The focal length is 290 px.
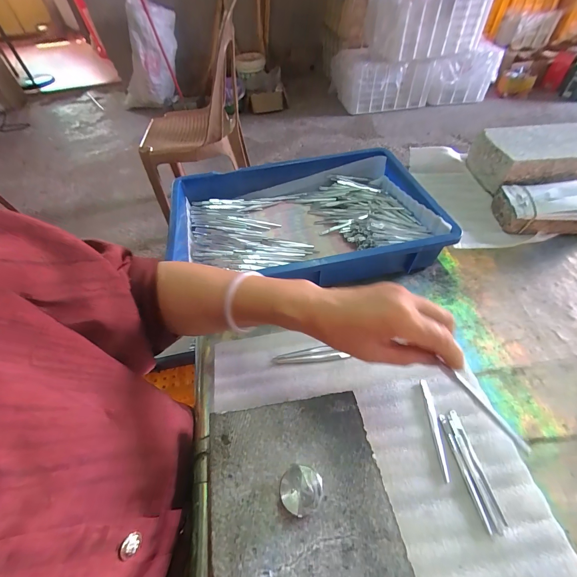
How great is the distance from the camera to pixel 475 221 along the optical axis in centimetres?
53.8

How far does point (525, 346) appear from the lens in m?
0.383

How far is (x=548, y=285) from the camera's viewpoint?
17.51 inches

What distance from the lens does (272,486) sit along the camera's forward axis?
0.253 m

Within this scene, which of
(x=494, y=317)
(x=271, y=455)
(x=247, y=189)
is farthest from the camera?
(x=247, y=189)

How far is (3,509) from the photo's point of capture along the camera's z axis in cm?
15.5

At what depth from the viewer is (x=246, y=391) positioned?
1.189 feet

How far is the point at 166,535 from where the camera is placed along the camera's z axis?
9.09 inches

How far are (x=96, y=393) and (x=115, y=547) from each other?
0.342ft

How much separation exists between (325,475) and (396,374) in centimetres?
16.0

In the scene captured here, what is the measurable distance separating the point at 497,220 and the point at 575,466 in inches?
16.02

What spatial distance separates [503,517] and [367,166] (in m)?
0.562

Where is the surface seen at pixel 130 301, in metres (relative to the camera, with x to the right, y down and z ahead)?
(-0.151, 0.013, 0.276)

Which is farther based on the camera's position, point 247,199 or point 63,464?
point 247,199

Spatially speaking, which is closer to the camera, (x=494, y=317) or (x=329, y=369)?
(x=329, y=369)

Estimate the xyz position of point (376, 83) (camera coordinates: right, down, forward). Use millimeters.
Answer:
(582, -1358, 1908)

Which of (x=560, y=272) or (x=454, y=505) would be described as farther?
(x=560, y=272)

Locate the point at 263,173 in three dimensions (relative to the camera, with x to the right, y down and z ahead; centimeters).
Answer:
(-4.9, -22.5, 56.3)

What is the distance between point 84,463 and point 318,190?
1.853 ft

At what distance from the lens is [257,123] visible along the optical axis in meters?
2.286

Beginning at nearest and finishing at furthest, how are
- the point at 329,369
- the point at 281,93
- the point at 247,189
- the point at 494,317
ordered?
the point at 329,369
the point at 494,317
the point at 247,189
the point at 281,93

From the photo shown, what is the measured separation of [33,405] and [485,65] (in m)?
2.724

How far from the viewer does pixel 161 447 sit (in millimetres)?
264
